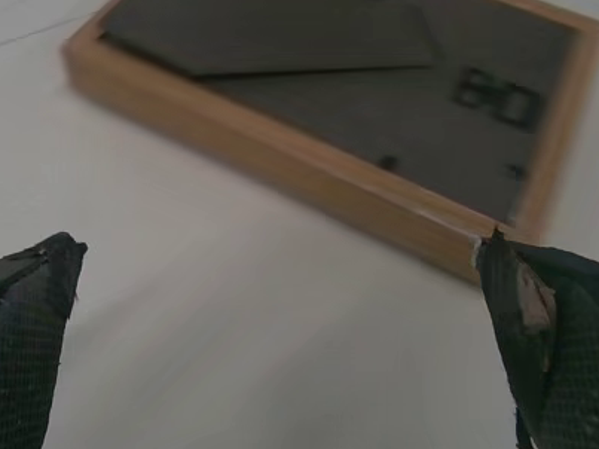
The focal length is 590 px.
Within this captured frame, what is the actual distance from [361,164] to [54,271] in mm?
135

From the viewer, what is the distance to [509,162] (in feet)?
0.704

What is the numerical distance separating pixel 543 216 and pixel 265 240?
95 millimetres

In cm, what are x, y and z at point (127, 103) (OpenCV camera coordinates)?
(-6.9, -4.9, 22.8)

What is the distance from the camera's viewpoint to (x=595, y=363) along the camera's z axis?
0.074 metres

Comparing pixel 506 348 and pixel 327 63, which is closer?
pixel 506 348

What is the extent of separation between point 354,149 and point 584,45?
11.8 cm

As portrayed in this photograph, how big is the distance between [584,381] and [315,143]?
14.3cm

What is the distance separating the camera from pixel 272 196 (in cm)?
22.6

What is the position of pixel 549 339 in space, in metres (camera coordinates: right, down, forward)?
(0.033, 0.015, 0.082)

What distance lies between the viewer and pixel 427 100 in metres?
0.225

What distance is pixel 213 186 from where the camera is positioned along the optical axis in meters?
0.224

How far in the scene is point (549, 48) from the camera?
0.249 metres

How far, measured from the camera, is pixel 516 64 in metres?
0.242

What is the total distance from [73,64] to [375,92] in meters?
0.120

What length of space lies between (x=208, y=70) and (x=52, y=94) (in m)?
0.075

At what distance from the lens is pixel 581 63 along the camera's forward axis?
0.247m

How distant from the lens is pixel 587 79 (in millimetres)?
245

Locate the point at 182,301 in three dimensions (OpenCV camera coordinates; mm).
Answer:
(-40, 26, 196)

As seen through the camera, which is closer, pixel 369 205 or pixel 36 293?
pixel 36 293
